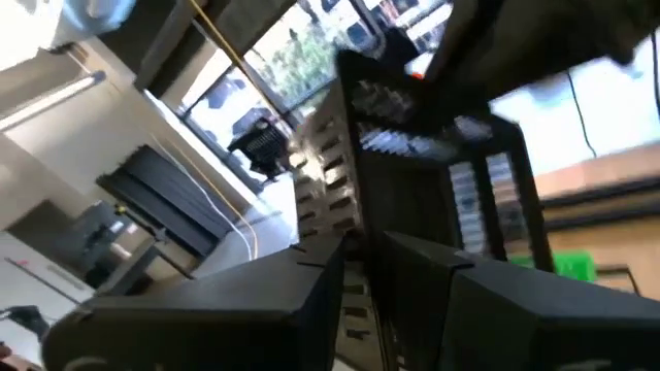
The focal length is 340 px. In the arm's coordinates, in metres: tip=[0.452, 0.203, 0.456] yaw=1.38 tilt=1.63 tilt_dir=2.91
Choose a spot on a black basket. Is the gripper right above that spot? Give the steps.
Black basket: at (361, 186)
Where the gripper would land: (363, 246)
Offset right in the image ≈ 0.010 m
Offset up in the image ≈ 0.009 m
Image right, in the arm's axes = (cos(yaw), sin(yaw)) = (cos(1.38), sin(1.38)) = (0.190, 0.982)
Image up, in the arm's axes = (-sin(yaw), cos(yaw)) = (-0.982, 0.190)
Move = offset right · image right + offset up · image up = 0.010 · (0.190, 0.982) + 0.009 · (-0.982, 0.190) = (-0.007, 0.012) m
Target = tip + move = (0.452, 0.203) + (-0.007, 0.012) = (0.445, 0.215) m
Distance to move = √((-0.007)² + 0.012²) = 0.014 m
Lined up (within 0.02 m)? 0.014 < 0.02, so yes
